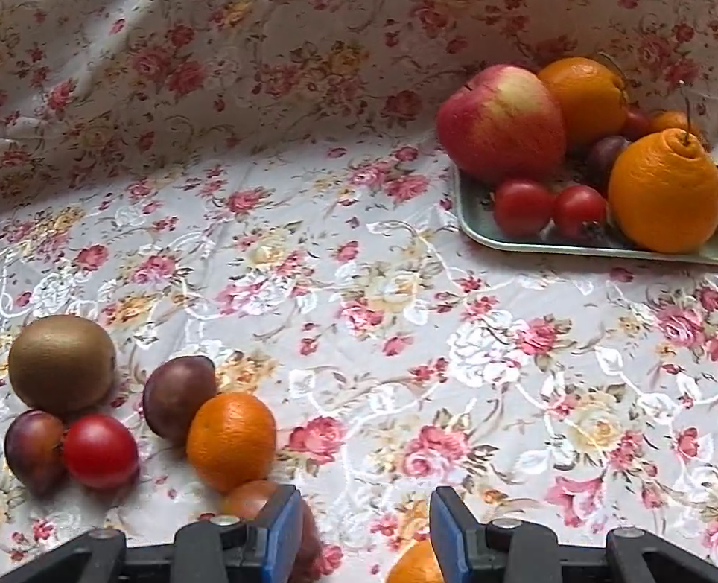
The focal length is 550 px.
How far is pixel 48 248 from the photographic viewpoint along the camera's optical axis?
1.116 ft

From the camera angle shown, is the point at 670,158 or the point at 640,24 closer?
the point at 670,158

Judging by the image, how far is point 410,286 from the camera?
282 mm

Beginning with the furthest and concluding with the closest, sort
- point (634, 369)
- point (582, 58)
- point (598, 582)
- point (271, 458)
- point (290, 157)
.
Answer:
point (290, 157), point (582, 58), point (634, 369), point (271, 458), point (598, 582)

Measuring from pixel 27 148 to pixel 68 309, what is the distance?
0.533ft

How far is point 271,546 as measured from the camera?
93mm

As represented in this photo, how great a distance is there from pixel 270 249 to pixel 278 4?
0.544 feet

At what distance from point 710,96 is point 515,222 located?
217 mm

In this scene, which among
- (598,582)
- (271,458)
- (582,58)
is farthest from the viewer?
(582,58)

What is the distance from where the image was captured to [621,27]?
326mm

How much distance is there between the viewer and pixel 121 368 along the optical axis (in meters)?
0.264

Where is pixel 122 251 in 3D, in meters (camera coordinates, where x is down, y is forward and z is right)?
(-0.028, 0.325, -0.147)

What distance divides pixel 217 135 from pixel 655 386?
325 mm

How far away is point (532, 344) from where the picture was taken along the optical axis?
250 millimetres

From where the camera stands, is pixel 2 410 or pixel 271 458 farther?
pixel 2 410

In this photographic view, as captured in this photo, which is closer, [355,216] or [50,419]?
[50,419]

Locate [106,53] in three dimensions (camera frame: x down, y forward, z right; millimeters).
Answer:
(-170, 333, -173)

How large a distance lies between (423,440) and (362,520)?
4.2cm

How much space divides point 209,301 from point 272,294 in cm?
3.5

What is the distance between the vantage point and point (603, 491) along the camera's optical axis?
19.8 cm

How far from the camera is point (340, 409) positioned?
9.34 inches

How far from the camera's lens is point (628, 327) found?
0.251 m

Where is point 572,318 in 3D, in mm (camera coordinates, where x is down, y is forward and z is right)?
(11, 259, 104)
